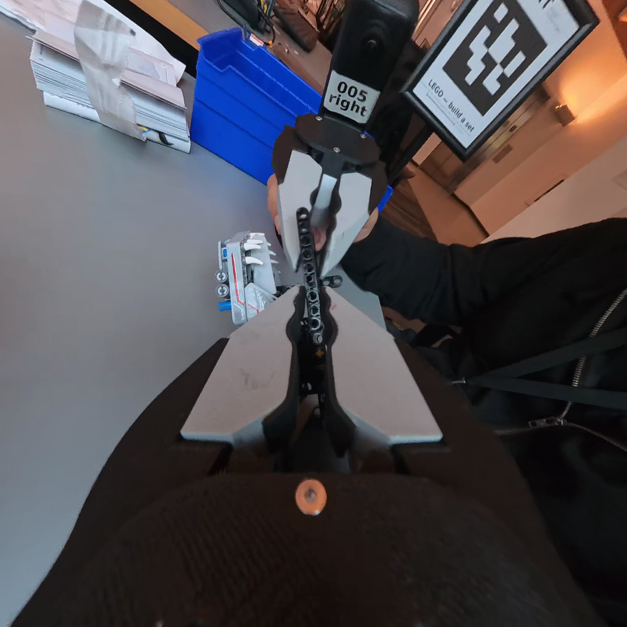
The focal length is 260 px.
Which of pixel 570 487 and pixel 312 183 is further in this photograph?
pixel 570 487

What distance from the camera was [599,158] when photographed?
229.2 centimetres

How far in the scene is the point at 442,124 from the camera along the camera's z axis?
65.8 centimetres

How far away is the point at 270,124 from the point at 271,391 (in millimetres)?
364

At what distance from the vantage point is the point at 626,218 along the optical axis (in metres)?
0.315

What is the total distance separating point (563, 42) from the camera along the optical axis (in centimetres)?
55.6

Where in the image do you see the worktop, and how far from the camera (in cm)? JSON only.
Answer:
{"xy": [102, 271], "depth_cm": 19.3}

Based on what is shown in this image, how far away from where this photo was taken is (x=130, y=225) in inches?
8.96

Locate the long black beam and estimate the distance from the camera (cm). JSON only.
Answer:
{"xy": [310, 291], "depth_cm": 13.0}

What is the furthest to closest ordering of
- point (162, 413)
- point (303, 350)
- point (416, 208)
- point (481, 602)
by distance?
1. point (416, 208)
2. point (303, 350)
3. point (162, 413)
4. point (481, 602)

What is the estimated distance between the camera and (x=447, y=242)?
3.687m

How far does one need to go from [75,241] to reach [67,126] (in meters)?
0.147

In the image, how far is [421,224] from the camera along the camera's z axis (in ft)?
11.790

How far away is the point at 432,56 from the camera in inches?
23.17

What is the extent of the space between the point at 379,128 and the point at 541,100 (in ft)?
19.492

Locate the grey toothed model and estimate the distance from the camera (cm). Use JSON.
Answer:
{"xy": [249, 275], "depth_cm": 14.2}

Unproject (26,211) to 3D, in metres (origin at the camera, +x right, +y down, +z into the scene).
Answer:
(-0.204, -0.072, 0.187)

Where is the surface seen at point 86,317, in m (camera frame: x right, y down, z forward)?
(-0.148, 0.002, 0.171)

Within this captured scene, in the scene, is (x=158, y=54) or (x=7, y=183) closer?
(x=7, y=183)
